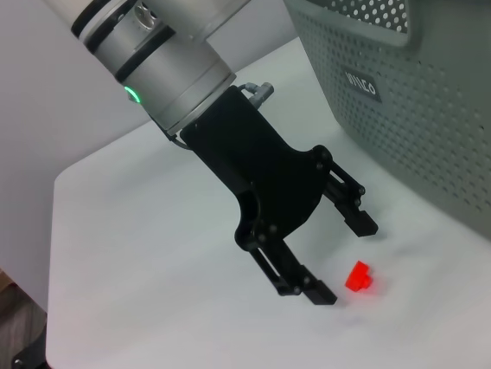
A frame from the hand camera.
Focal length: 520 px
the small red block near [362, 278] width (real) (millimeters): 15
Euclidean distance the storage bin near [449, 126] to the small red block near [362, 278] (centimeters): 13
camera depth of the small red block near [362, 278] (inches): 14
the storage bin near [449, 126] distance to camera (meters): 0.31
